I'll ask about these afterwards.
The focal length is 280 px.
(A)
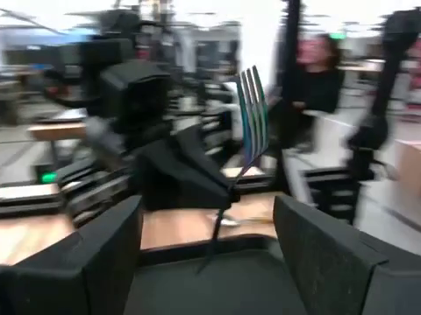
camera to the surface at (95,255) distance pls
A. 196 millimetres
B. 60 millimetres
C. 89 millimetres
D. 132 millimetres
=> B.
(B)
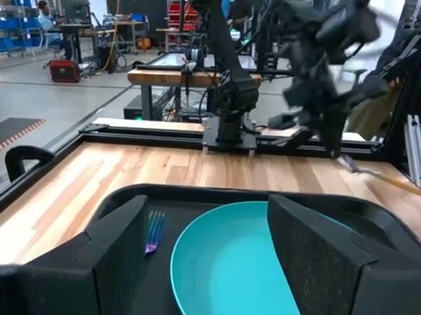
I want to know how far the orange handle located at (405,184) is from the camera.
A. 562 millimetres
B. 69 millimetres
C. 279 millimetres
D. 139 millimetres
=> A.
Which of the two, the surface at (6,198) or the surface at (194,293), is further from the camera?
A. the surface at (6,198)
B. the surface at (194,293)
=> A.
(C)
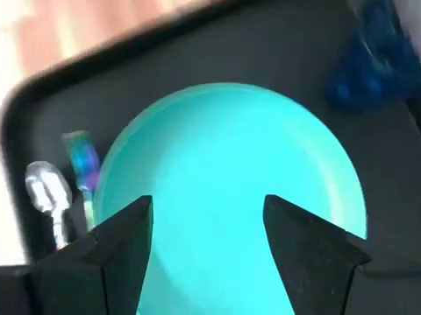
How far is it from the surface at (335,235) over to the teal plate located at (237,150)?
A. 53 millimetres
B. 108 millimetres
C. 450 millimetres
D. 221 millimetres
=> D.
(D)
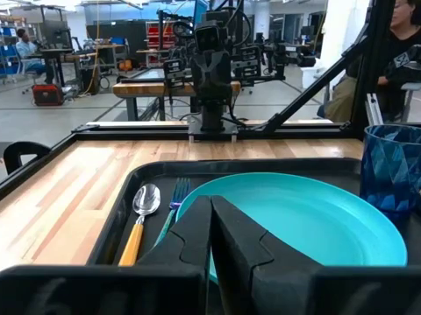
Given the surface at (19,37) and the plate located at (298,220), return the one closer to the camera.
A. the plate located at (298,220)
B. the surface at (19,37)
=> A.
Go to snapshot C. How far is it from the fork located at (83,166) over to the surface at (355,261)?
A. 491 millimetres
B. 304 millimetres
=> B.
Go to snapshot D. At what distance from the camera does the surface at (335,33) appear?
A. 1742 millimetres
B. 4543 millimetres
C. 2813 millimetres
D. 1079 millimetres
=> B.
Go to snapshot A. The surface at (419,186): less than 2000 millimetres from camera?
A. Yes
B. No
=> B.
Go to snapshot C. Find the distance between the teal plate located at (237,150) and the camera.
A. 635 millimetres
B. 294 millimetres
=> B.
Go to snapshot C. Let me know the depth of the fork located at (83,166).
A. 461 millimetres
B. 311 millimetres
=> B.
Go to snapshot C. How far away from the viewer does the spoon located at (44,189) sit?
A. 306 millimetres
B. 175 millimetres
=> A.
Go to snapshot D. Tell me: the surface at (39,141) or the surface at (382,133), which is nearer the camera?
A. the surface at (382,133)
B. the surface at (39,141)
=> A.
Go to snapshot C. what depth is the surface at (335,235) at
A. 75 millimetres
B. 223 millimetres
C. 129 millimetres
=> A.
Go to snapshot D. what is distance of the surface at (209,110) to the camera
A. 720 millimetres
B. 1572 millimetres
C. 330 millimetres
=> A.
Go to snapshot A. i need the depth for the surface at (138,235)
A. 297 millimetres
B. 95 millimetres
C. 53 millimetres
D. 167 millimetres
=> B.
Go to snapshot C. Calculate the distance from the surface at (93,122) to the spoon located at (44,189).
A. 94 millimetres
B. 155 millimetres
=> A.
